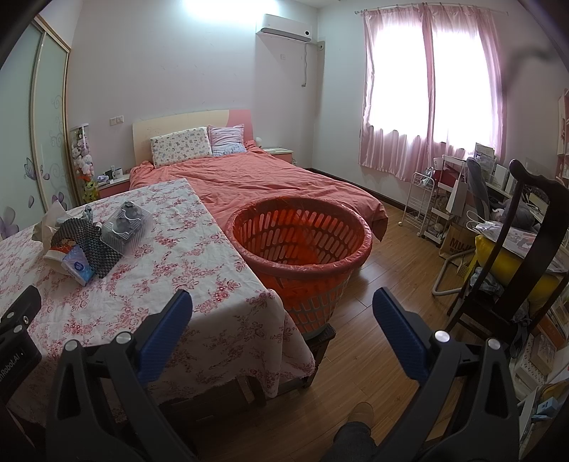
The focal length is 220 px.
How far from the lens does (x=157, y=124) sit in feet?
6.383

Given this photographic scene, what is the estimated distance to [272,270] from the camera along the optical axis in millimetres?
304

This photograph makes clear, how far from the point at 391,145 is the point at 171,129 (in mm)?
2545

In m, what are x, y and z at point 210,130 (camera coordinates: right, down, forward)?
(-0.850, -1.183, 2.263)

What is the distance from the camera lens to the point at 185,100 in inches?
81.23

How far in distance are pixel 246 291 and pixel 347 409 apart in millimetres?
798

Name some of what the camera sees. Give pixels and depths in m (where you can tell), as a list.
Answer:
- bed (267,178): 1.575 m
- dark wooden chair (523,256)
- orange basket (302,242): 0.569 m
- white rack (423,206)

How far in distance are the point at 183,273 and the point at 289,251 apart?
35.4 centimetres

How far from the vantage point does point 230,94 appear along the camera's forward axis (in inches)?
91.54

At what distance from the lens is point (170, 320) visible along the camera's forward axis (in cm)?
8.1

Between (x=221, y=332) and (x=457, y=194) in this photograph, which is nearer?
(x=221, y=332)

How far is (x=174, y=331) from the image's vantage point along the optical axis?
0.082m

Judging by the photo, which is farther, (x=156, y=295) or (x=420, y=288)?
(x=420, y=288)

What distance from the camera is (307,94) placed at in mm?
2890

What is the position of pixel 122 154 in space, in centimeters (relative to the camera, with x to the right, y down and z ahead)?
(-186.4, -90.1, 190.7)

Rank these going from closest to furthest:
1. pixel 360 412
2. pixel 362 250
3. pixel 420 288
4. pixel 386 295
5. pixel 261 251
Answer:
pixel 386 295 → pixel 362 250 → pixel 261 251 → pixel 360 412 → pixel 420 288

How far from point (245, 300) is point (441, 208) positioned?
207.1 cm

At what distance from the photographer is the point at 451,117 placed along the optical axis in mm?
1442
